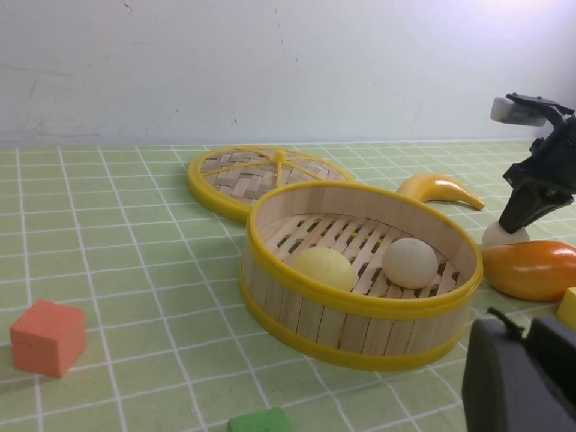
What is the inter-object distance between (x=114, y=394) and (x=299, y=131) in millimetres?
595

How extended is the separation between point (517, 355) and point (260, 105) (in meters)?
0.767

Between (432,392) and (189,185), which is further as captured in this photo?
(189,185)

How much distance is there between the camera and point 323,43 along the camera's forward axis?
82.9 cm

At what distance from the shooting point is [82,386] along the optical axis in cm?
37.2

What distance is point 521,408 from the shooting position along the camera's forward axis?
0.274 ft

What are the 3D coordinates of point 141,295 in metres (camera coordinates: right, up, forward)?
(-0.125, -0.069, 0.470)

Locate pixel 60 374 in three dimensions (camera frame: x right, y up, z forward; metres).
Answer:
(-0.154, -0.108, 0.374)

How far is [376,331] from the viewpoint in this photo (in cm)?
41.1

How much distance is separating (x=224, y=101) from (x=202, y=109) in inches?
1.36

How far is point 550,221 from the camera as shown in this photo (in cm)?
76.0

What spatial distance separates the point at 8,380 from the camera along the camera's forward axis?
1.203 ft

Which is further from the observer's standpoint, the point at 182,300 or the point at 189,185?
the point at 189,185

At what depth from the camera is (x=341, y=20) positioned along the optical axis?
823 mm

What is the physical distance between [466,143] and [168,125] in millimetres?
582

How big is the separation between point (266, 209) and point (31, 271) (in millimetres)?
214

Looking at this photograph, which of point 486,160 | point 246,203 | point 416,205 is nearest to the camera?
point 416,205

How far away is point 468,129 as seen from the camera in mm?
1054

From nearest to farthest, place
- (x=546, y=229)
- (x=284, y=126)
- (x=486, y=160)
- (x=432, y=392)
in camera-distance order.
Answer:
(x=432, y=392) < (x=546, y=229) < (x=284, y=126) < (x=486, y=160)

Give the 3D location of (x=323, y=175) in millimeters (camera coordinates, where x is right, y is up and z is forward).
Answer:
(47, 53, 703)

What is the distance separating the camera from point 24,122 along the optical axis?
703mm

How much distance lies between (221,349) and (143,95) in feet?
1.465

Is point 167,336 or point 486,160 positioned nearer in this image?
point 167,336
